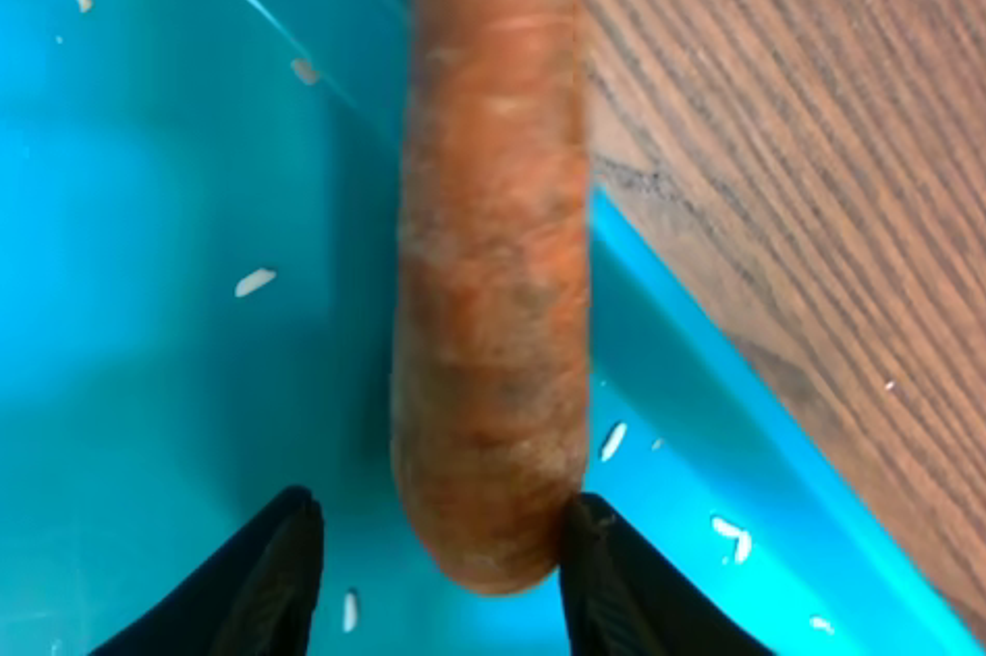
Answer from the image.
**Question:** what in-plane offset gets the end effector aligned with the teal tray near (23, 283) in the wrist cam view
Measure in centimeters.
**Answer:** 5.9cm left / 3.1cm up

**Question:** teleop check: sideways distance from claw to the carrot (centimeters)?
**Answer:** 0.7cm right

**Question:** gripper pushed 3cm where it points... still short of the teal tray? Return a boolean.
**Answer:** false

